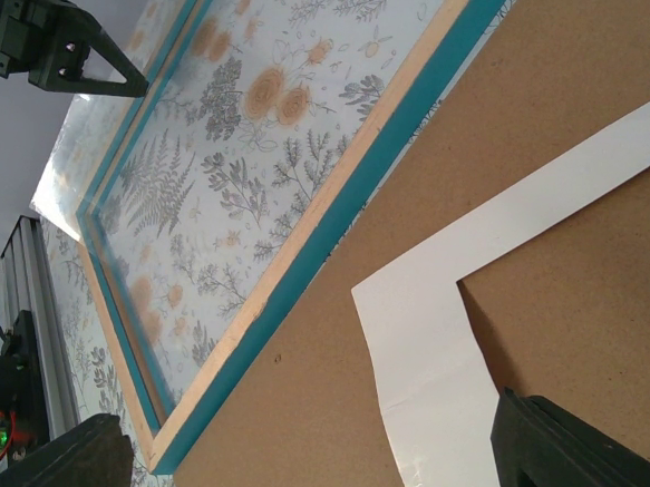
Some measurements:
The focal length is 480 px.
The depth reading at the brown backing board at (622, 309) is 157 mm.
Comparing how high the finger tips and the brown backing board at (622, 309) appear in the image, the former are lower.
